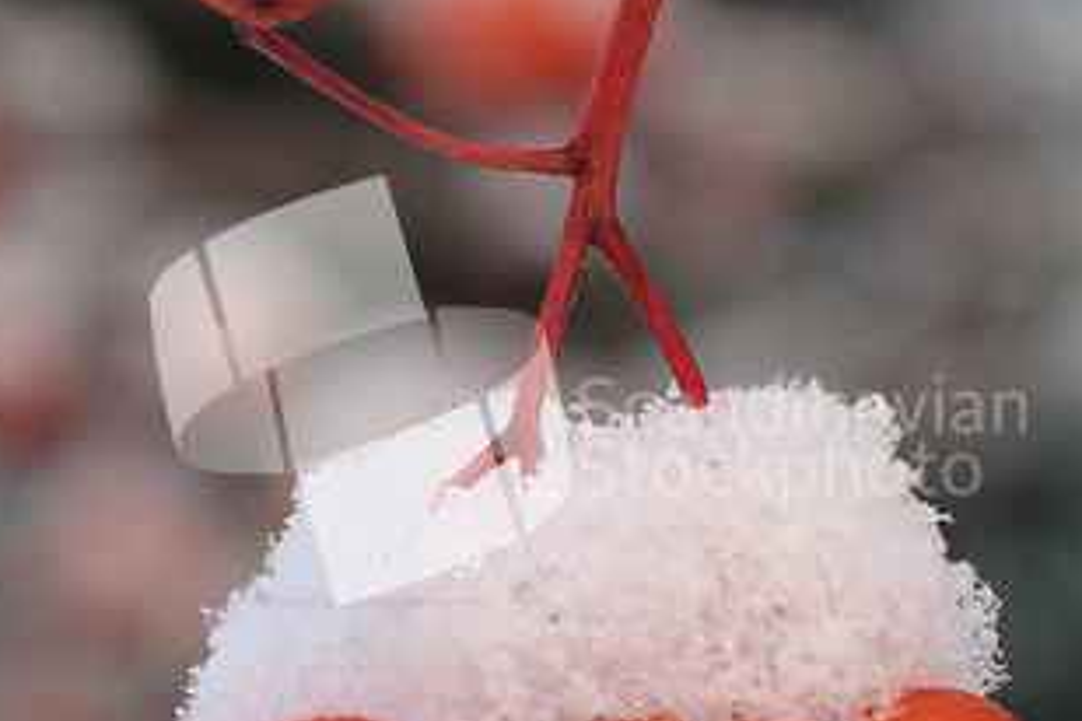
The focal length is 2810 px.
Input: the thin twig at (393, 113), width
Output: 0.1cm wide.
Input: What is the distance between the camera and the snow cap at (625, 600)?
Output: Looks like 11.0cm.
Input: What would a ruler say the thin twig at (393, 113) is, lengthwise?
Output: I'd guess 1.4cm.
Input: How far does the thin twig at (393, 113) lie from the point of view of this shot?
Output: About 11.3cm from the camera.
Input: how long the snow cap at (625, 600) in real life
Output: around 3.0cm
